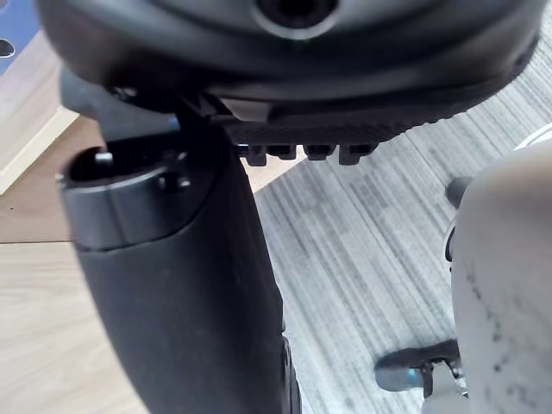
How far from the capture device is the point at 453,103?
5.4 cm

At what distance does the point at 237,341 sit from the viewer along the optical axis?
6.0cm

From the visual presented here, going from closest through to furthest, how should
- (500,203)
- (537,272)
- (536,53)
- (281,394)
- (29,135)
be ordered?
(281,394) < (537,272) < (500,203) < (29,135) < (536,53)

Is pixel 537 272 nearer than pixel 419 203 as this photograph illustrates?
Yes

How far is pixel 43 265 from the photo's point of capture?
430 mm

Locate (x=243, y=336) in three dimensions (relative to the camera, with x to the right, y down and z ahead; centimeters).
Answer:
(-0.9, 2.9, 6.1)

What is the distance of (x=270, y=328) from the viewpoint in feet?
0.231

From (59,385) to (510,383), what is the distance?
0.551m

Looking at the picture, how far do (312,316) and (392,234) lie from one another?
273 millimetres

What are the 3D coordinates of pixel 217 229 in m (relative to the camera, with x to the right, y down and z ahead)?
(-0.013, 0.004, 0.055)

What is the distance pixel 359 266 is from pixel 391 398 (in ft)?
0.929

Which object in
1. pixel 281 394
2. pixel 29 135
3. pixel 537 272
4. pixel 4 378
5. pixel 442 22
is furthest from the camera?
pixel 4 378

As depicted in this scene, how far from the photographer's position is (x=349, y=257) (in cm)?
61.9

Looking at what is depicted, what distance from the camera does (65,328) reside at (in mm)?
426

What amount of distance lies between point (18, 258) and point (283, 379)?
1.705ft

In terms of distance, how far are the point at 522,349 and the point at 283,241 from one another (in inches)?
22.61

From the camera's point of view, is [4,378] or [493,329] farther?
[4,378]

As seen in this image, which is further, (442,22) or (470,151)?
(470,151)

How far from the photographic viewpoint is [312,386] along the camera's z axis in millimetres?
632

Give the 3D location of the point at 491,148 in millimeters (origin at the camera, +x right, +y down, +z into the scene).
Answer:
(418, -125, 525)

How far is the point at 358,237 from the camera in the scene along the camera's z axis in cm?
61.4

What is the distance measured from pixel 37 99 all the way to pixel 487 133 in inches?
28.23

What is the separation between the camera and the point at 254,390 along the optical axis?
67 millimetres
